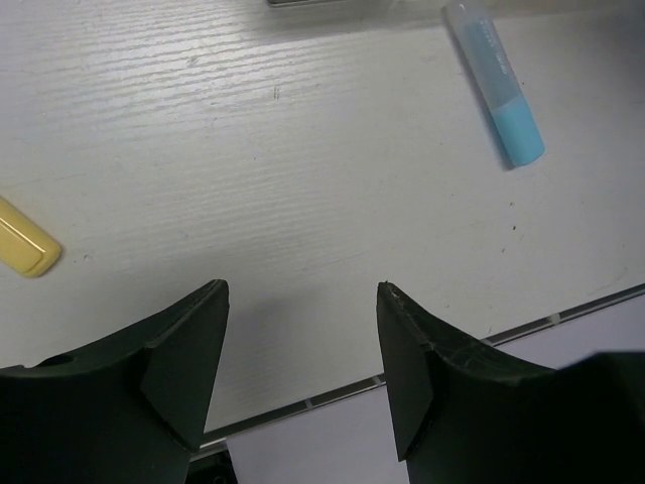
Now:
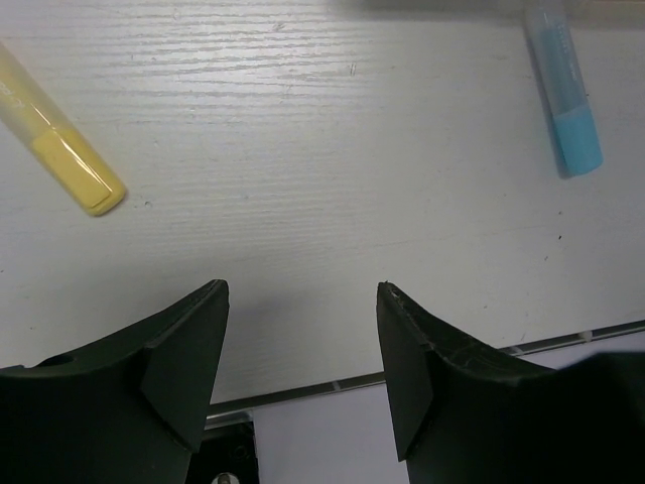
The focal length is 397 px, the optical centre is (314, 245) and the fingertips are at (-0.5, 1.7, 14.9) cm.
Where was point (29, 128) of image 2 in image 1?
out of view
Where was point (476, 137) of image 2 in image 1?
[414, 141]
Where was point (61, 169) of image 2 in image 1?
out of view
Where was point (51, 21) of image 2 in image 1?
out of view
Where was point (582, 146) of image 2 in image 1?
[521, 137]
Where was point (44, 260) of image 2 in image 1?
out of view
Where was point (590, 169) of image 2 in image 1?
[533, 158]
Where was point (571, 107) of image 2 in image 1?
[507, 99]
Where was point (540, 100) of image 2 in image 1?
[474, 96]
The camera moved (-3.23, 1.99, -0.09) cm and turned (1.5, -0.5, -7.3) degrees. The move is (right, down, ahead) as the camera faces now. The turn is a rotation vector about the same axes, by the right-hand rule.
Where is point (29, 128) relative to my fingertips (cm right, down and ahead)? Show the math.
Same point in image 1: out of view, so can't triangulate
Depth by eye: about 19.3 cm
Right of the camera: about -14.1 cm
Down from the camera: about -5.8 cm
Offset = (right, down, depth) - fingertips = (-14.1, -5.8, 19.3) - (-0.5, 1.7, 14.9) = (-13.6, -7.5, 4.4) cm
Is that point where the fingertips would close? no
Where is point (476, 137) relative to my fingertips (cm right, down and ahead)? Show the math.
Same point in image 1: (414, 141)
Lens distortion: small
Corrected for the turn = (414, 141) rotated by (-1.5, 0.5, 7.3) degrees = (429, 165)
Parallax in x = 429 - 476 = -47 px
Pixels from centre = 429 - 314 = 115 px
Depth = (focal length * move right - pixels from centre * move ahead) / parallax = (397 * (-3.23) - 115 * (-0.09)) / (-47) = (-1282.31 - (-10.35)) / (-47) = -1271.96 / (-47) = 27.1 cm
Right of the camera = (x - centre x) * depth / focal length = (476 - 314) * 27.1 / 397 = 11.1 cm
Down from the camera = (y - centre y) * depth / focal length = (137 - 245) * 27.1 / 397 = -7.4 cm
Offset = (right, down, depth) - fingertips = (11.1, -7.4, 27.1) - (-0.5, 1.7, 14.9) = (11.6, -9.1, 12.2) cm
Is that point where the fingertips would close? no
